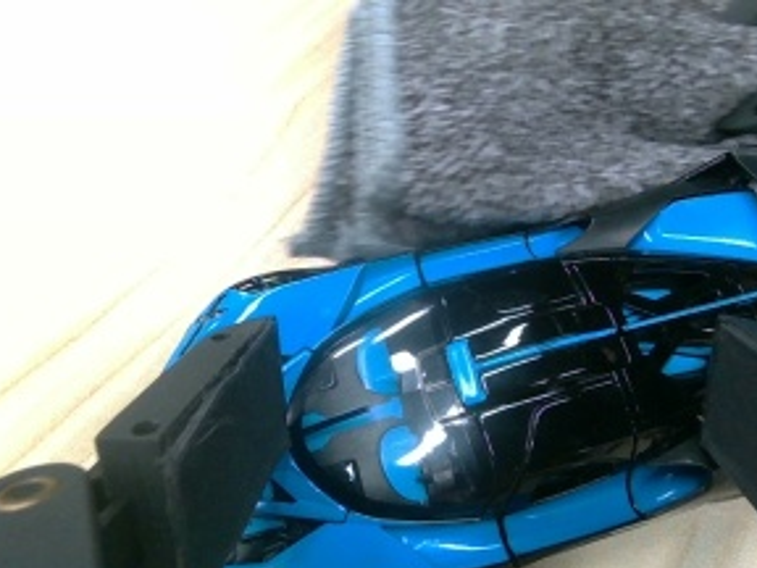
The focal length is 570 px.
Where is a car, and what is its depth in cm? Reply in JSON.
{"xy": [495, 361], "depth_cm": 9.8}
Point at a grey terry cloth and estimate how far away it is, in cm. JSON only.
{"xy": [527, 109], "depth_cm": 12.8}
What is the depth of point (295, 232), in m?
0.146
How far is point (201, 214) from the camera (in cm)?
14.7
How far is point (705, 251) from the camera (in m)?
0.119
